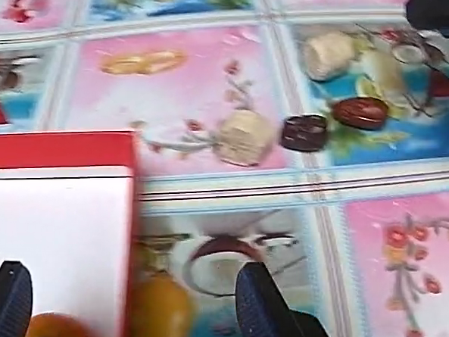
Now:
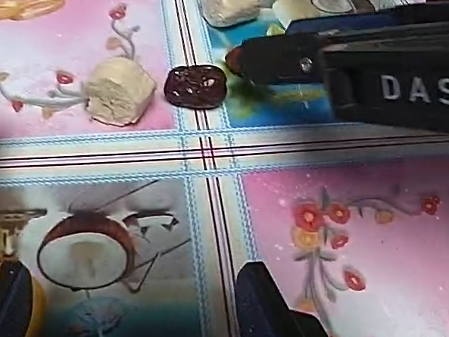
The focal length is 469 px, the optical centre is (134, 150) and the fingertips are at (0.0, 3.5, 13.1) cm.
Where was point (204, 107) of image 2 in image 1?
[312, 149]
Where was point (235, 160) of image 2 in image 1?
[337, 192]
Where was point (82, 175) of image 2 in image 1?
[218, 206]
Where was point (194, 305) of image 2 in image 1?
[312, 306]
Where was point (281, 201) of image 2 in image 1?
[375, 224]
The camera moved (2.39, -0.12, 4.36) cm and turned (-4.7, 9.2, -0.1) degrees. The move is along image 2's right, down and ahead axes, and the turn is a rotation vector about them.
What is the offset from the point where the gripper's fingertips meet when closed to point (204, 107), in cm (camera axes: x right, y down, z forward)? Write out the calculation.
In image 1: (312, 149)
Lens distortion: too large to triangulate
Depth: about 19.8 cm
Right of the camera = (x - centre x) * depth / focal length = (204 - 134) * 19.8 / 469 = 3.0 cm
Down from the camera = (y - centre y) * depth / focal length = (107 - 150) * 19.8 / 469 = -1.8 cm
Offset = (right, down, depth) - fingertips = (3.0, -1.8, 19.8) - (0.0, 3.5, 13.1) = (3.0, -5.3, 6.7) cm
Between the fingers? no
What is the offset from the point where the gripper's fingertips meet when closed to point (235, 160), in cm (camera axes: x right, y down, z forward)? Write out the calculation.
In image 1: (337, 192)
Lens distortion: too large to triangulate
Depth: about 18.3 cm
Right of the camera = (x - centre x) * depth / focal length = (235 - 134) * 18.3 / 469 = 3.9 cm
Down from the camera = (y - centre y) * depth / focal length = (160 - 150) * 18.3 / 469 = 0.4 cm
Offset = (right, down, depth) - fingertips = (3.9, 0.4, 18.3) - (0.0, 3.5, 13.1) = (3.9, -3.1, 5.2) cm
Between the fingers? no
